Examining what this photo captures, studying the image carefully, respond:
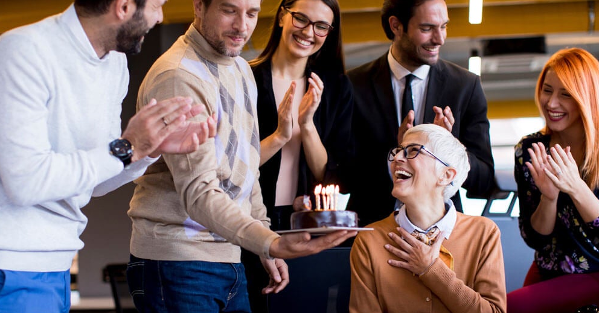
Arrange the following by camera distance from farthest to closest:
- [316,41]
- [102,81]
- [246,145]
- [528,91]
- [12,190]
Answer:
[528,91] → [316,41] → [246,145] → [102,81] → [12,190]

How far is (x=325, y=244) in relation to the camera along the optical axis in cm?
162

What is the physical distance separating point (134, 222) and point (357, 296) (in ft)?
2.42

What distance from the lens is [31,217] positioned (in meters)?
1.50

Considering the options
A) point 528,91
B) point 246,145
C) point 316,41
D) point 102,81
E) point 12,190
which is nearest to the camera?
point 12,190

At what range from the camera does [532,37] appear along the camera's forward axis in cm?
884

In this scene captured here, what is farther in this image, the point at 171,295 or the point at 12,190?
the point at 171,295

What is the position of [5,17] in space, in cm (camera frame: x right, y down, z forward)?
(-295, -140, 684)

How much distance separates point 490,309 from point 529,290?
58cm

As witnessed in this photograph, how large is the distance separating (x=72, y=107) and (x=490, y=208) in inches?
142

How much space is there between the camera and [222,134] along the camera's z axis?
1.98m

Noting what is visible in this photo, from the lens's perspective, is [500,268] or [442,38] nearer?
[500,268]

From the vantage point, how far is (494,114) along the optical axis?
1241 centimetres

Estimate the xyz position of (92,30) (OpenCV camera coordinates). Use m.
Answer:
(-0.49, -0.30, 1.63)

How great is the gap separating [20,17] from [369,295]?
5.81 m

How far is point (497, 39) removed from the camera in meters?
9.02

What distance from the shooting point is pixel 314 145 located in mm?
2589

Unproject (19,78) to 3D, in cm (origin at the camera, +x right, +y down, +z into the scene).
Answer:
(-58, -16, 141)

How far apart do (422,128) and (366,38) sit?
5.51 m

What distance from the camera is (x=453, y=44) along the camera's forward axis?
10625 millimetres

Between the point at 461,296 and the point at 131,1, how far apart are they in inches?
50.3

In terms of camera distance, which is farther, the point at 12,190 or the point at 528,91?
the point at 528,91

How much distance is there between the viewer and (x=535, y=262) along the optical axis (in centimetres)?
285
